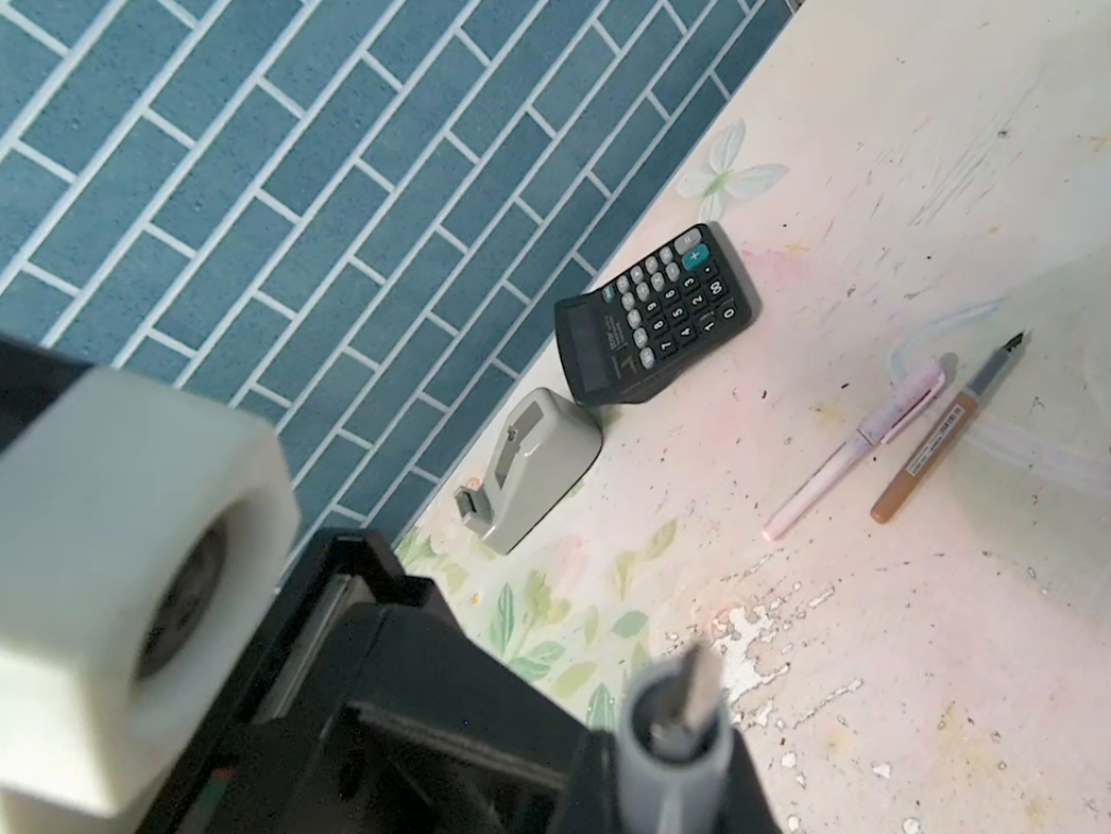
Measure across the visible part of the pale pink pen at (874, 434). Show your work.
Actual size ≈ 13.6 cm
Opposite edges: (772, 539), (944, 363)
Size in pixels = √((944 - 772)² + (539 - 363)²) = 246 px
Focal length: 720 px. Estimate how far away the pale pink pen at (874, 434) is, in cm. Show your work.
Distance from the camera = focal length · actual size / size in pixels = 720 · 13.6 / 246 = 39.8 cm
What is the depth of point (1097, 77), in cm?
44.2
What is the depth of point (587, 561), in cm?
50.6
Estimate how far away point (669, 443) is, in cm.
51.2
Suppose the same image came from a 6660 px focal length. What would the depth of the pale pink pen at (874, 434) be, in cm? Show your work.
Distance from the camera = focal length · actual size / size in pixels = 6660 · 13.6 / 246 = 368.2 cm
